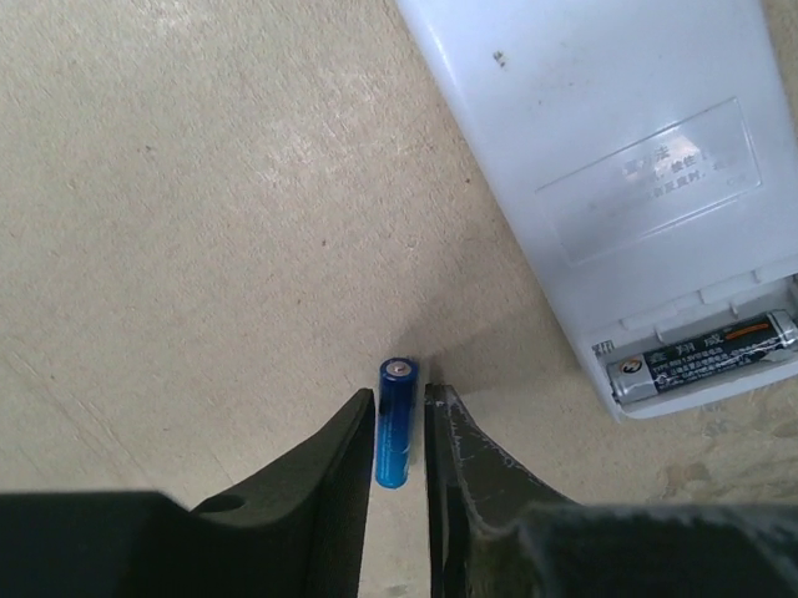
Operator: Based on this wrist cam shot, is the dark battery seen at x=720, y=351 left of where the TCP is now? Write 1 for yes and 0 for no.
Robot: 0
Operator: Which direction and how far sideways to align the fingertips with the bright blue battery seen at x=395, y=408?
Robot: left: 0.003 m
